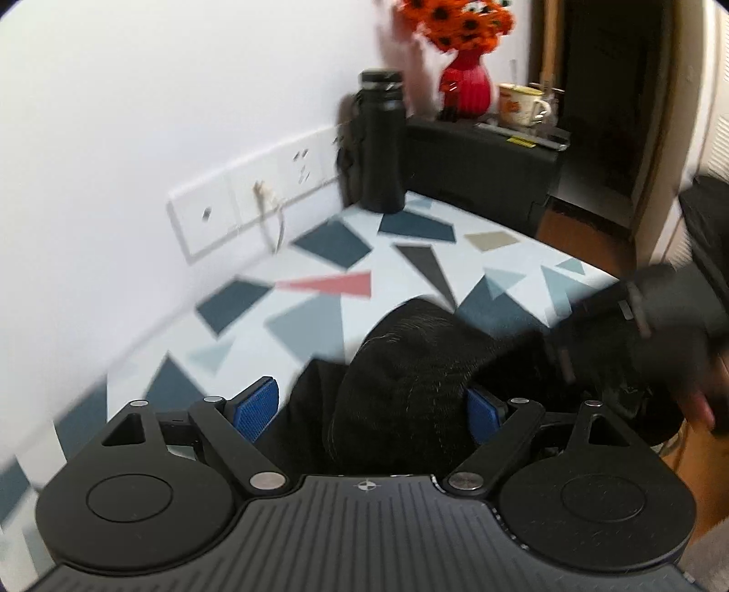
> depth from camera for the patterned table seen at (319, 318)
I need it in millimeters. Number only.
371
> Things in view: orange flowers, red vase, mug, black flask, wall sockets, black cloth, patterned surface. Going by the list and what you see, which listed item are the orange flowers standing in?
Vase
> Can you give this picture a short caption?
A gripper reaches towards dark fabric on a surface with a geometric pattern.
> If I'm looking through this camera, how far away is the black case seen at (479, 164) (millimeters)? Number only.
479
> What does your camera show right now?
Your gripper is over a bundle of black cloth on a surface patterned with triangles, beside a white wall with sockets, with a blurry dark arm-like shape at the right.
> Are the camera and the mug seen at (522, 107) more than 990 millimetres apart? True or false?
False.
> the depth at point (505, 102) (millimeters)? Number only.
501
